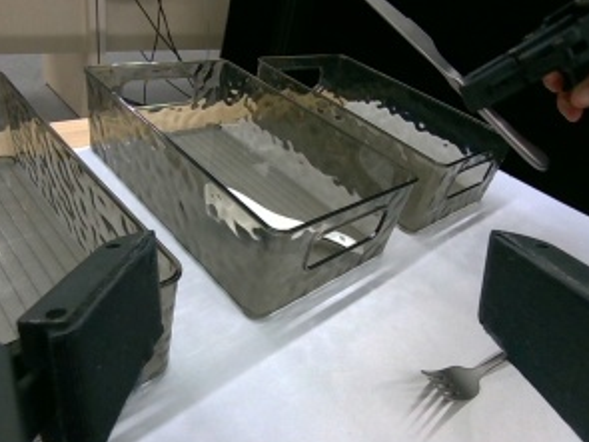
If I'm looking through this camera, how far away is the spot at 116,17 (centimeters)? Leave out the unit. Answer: 124.1
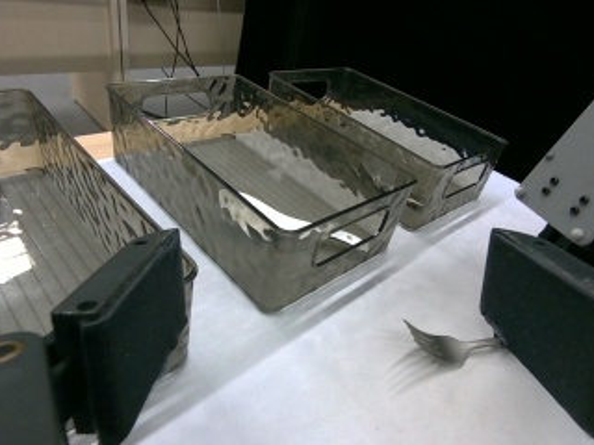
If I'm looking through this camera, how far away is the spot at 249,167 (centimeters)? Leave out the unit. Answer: 44.9
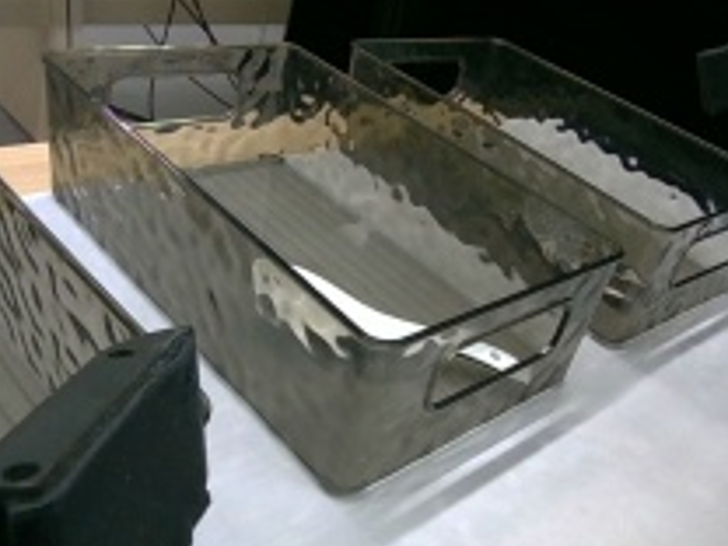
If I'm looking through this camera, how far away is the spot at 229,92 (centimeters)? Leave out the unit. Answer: 47.3
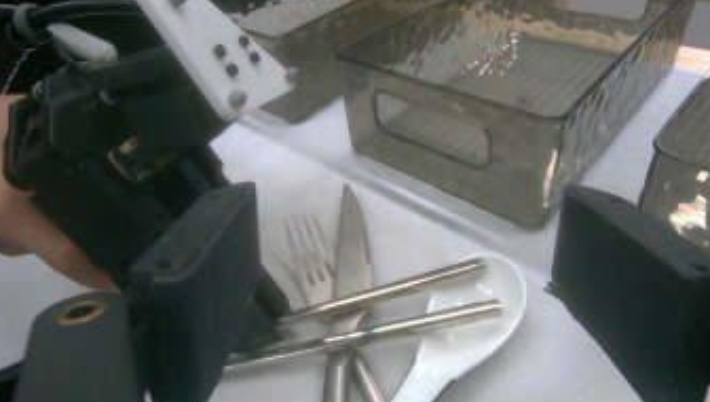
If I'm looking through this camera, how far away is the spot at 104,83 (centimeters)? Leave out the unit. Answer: 15.4
